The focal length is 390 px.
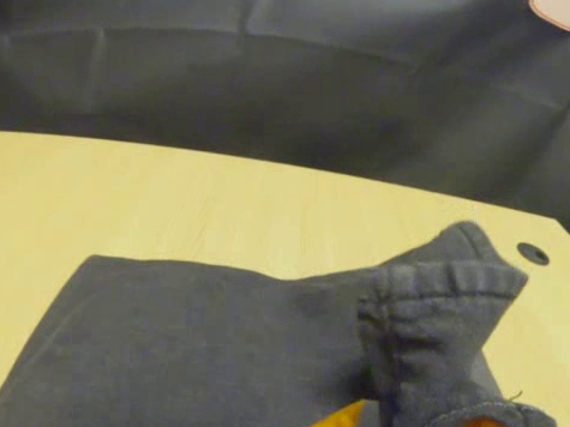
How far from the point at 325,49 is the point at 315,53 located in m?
0.018

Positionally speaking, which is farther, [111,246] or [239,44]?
[239,44]

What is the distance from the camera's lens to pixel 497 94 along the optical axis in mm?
553

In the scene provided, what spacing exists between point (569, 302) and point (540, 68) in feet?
1.495

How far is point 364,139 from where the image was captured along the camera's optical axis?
2.080ft

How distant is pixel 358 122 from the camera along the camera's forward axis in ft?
2.034

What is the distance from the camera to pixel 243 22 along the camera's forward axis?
57.6 centimetres

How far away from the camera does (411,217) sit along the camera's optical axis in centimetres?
50.1

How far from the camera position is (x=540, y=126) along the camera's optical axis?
0.559 metres

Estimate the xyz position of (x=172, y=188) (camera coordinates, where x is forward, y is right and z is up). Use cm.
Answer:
(52.0, -15.9, 4.0)

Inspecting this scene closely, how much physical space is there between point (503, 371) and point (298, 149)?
51.1cm

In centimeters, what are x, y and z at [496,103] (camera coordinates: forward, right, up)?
(56.1, 34.4, 22.6)

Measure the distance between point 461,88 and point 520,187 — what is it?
0.249m

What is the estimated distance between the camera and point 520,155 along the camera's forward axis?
59.3cm

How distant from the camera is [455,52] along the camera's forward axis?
1.744 ft

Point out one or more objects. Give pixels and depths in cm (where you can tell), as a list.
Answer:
- table (45, 204)
- booth wall (370, 96): 59.4 cm
- jeans (190, 371)

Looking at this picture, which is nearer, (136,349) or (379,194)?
(136,349)

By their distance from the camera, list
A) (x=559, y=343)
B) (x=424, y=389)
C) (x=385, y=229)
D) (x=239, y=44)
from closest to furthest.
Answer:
(x=424, y=389) < (x=559, y=343) < (x=385, y=229) < (x=239, y=44)
